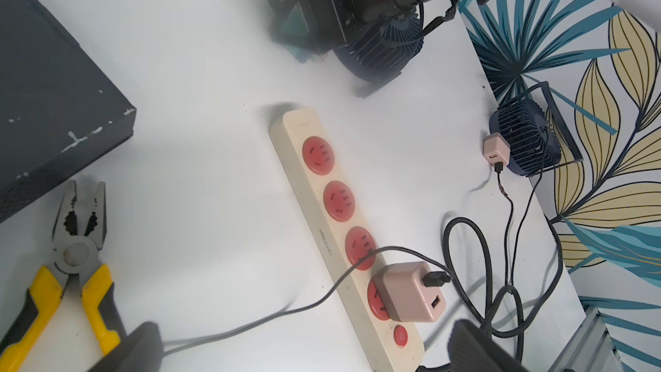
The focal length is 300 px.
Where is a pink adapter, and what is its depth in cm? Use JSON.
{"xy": [409, 294], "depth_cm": 24.3}
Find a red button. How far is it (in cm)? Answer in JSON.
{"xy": [400, 335], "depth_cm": 26.9}
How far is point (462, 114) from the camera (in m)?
0.544
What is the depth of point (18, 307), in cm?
16.6
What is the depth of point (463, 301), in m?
0.377
